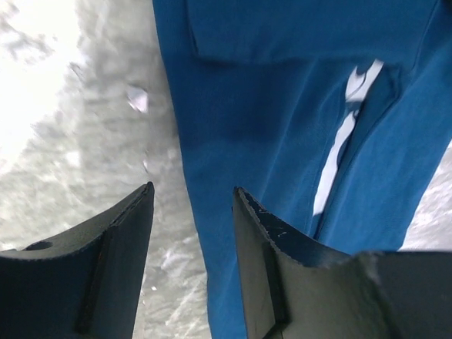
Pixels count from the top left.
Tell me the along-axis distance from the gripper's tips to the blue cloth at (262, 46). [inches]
2.2
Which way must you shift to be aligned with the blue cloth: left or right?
right
